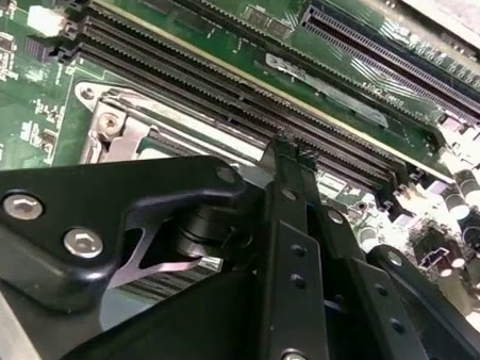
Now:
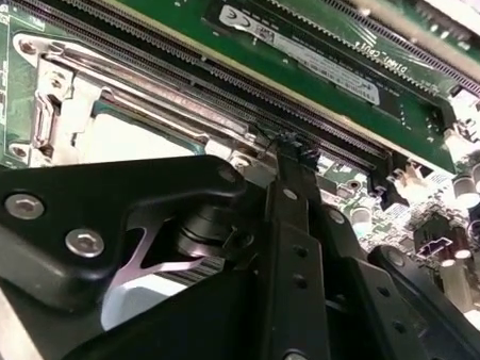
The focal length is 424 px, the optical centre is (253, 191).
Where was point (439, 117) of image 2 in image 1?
[433, 139]
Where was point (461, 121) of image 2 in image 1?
[449, 145]
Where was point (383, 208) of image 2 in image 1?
[391, 220]
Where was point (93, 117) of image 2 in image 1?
[138, 153]
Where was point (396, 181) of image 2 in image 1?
[400, 196]
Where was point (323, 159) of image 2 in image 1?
[335, 183]
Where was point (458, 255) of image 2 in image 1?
[454, 264]
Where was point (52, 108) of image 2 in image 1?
[101, 146]
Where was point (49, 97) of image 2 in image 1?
[99, 136]
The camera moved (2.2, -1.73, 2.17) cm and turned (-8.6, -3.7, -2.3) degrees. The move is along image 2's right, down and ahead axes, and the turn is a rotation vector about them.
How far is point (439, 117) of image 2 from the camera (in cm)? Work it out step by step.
Match in image 1: (433, 139)
Lens distortion: small
With the camera's turn undone = (433, 139) rotated by (8.6, 3.7, 2.3) degrees = (476, 78)
Parallax in y = 78 - 117 = -39 px
Pixels from centre = 78 - 191 = -113 px
Depth = (focal length × move down - pixels from centre × move ahead) / parallax = (424 × (-1.73) - (-113) × 2.17) / (-39) = (-733.52 - (-245.21)) / (-39) = -488.31 / (-39) = 12.5 cm
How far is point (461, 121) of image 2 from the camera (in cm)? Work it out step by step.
Match in image 1: (449, 145)
Lens distortion: small
With the camera's turn undone = (449, 145) rotated by (8.6, 3.7, 2.3) degrees = (492, 85)
Parallax in y = 85 - 121 = -36 px
Pixels from centre = 85 - 191 = -106 px
Depth = (focal length × move down - pixels from centre × move ahead) / parallax = (424 × (-1.73) - (-106) × 2.17) / (-36) = (-733.52 - (-230.02)) / (-36) = -503.5 / (-36) = 14.0 cm
